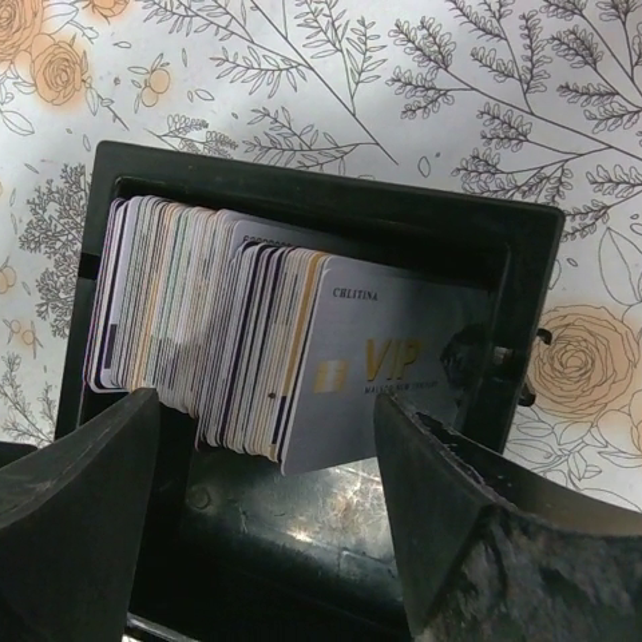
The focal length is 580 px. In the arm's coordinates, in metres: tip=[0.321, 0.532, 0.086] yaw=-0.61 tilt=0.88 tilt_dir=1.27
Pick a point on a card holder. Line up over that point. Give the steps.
Card holder: at (482, 241)
Where the gripper would land: (265, 398)
Offset right in the picture ≈ 0.052 m
Offset up in the picture ≈ 0.037 m
Picture right, in the arm's axes = (cos(yaw), sin(yaw)) = (cos(-0.61), sin(-0.61)) = (0.820, -0.573)
Picture up, in the arm's axes = (-sin(yaw), cos(yaw)) = (0.573, 0.820)
Move = offset right · picture right + offset up · picture up = 0.052 · (0.820, -0.573) + 0.037 · (0.573, 0.820) = (0.064, 0.001) m
Goal = tip + move = (0.321, 0.532) + (0.064, 0.001) = (0.385, 0.533) m
Length of the move = √(0.064² + 0.001²) = 0.064 m
Lined up to begin with (within 0.02 m)? 0.064 ≥ 0.02, so no
